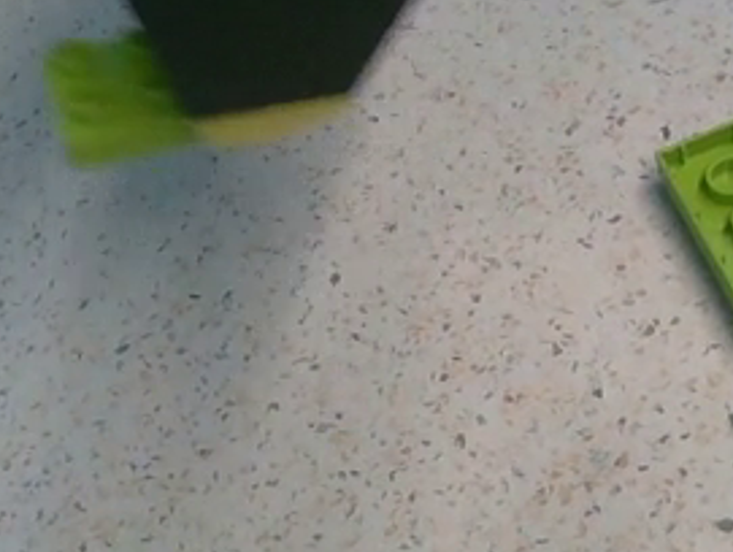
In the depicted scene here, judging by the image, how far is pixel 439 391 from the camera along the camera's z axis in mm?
304

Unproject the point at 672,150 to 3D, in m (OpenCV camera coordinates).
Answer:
(0.088, -0.036, 0.310)

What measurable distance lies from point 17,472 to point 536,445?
0.541ft

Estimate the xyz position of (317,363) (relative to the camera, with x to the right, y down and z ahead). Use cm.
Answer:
(-1.5, 2.7, 32.0)

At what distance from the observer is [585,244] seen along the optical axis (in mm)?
315

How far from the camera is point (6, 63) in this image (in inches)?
17.24

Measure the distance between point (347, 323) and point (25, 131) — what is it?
0.560 ft

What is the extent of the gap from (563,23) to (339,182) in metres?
0.093

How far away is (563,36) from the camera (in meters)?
0.359

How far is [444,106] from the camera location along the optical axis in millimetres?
358

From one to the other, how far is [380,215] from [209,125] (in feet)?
0.425

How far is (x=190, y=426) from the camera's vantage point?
0.321 metres

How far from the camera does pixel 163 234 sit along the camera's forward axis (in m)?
0.365

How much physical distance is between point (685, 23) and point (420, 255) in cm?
11.5

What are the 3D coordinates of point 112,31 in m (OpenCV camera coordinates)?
(-0.103, -0.099, 0.428)

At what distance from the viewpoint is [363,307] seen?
326mm

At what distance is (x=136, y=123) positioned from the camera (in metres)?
0.238

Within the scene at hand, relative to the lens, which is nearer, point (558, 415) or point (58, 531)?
point (558, 415)

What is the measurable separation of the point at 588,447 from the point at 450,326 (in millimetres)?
56
